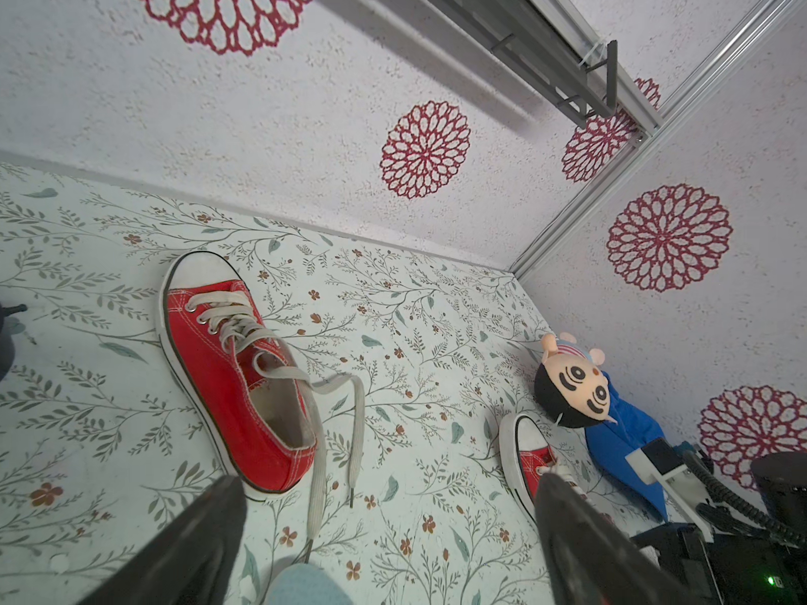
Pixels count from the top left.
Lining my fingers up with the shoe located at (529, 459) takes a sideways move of 0.173 m to the right.
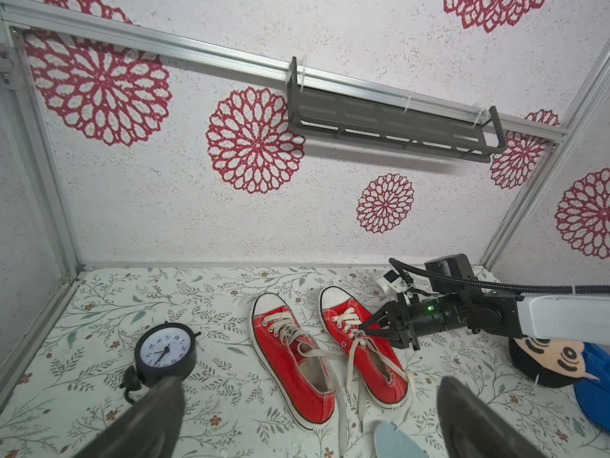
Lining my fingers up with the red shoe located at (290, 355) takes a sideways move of 0.041 m to the left.
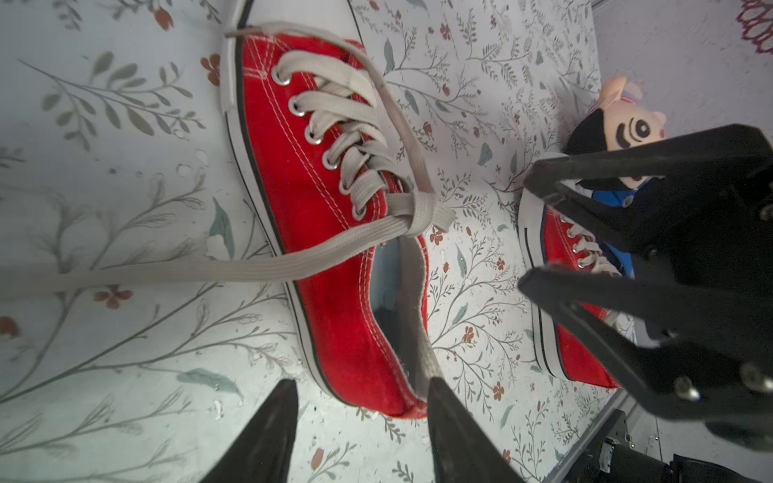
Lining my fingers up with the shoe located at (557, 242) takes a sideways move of 0.217 m to the right.
